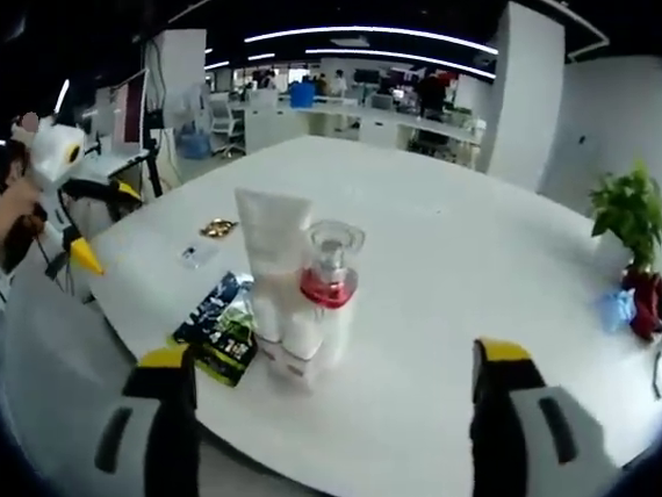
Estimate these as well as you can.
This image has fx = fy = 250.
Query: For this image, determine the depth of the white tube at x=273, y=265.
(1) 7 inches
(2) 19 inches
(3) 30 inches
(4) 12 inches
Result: 1
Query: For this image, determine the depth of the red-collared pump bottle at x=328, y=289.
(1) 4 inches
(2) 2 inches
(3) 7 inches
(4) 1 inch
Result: 3
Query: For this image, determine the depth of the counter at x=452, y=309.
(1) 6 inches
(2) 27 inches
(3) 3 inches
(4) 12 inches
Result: 4
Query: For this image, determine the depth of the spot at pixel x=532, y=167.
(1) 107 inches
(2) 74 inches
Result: 2
